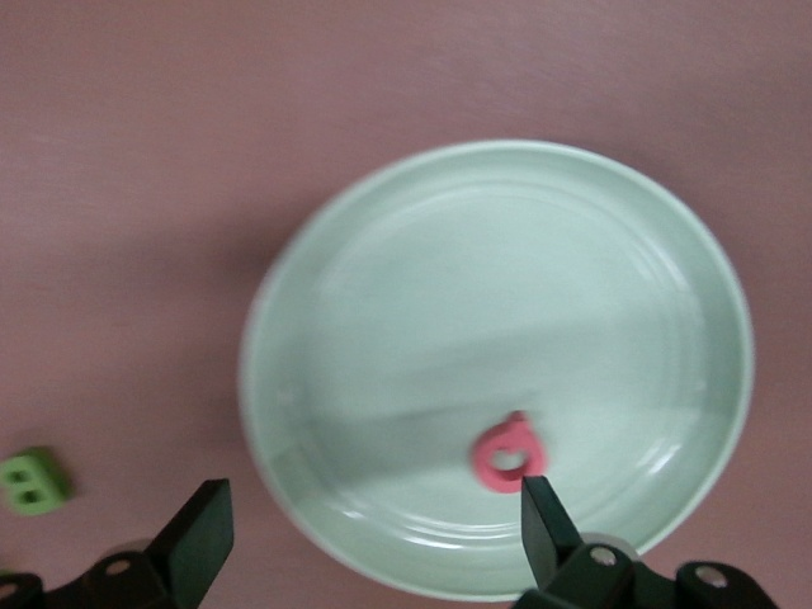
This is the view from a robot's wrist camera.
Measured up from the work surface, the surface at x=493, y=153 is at 2.3 cm.
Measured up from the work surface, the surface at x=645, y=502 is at 1.6 cm.
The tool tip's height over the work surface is 6.0 cm.
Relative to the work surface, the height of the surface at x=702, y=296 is 1.8 cm.
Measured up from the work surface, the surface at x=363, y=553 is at 2.4 cm.
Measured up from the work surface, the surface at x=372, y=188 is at 2.5 cm.
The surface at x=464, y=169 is 1.6 cm above the work surface.
